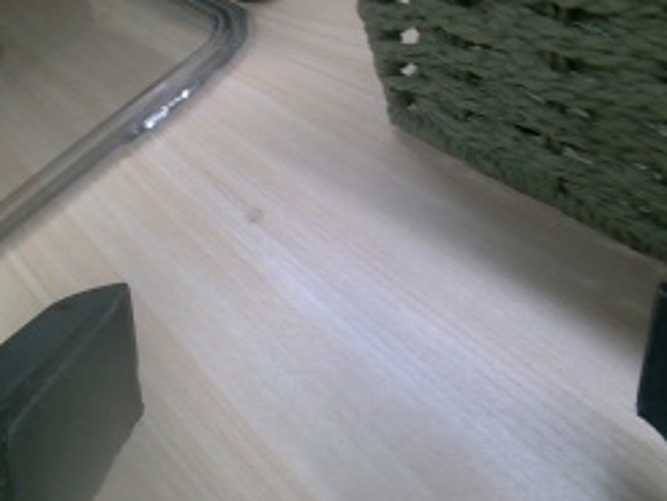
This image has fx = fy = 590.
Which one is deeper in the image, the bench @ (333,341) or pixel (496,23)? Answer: The bench @ (333,341).
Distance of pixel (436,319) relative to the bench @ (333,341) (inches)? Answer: Around 1in.
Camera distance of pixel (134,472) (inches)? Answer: Around 6in.
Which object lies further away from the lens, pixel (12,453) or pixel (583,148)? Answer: Pixel (583,148).
